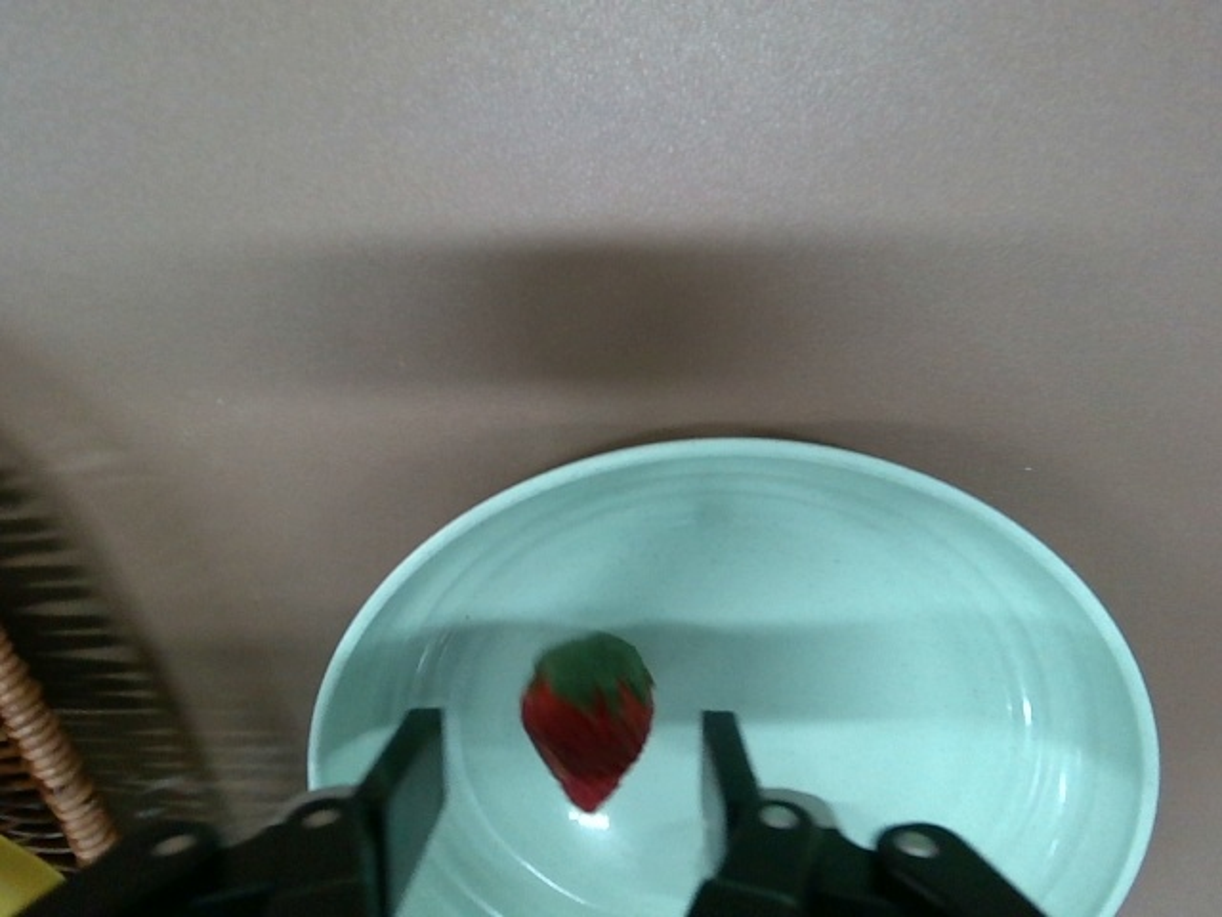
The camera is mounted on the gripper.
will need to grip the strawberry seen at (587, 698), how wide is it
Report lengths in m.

0.032

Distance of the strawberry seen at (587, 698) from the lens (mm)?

177

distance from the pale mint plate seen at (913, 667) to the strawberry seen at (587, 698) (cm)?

8.0

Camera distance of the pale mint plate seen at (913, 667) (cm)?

18.1

